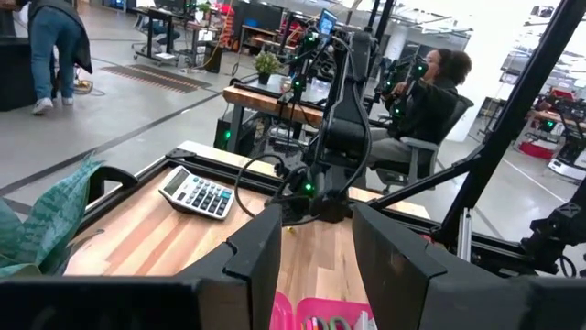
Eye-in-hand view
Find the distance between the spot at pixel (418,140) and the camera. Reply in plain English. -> About 2.0 metres from the camera.
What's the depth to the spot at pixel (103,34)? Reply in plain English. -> That's 5.5 metres.
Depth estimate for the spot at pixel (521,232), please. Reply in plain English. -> Around 2.9 metres.
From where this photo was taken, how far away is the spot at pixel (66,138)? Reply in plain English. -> Close to 2.5 metres.
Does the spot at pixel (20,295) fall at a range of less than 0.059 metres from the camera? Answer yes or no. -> Yes.
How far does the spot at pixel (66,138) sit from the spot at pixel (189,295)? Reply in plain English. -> About 3.2 metres apart.
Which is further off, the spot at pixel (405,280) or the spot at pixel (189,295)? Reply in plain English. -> The spot at pixel (405,280).
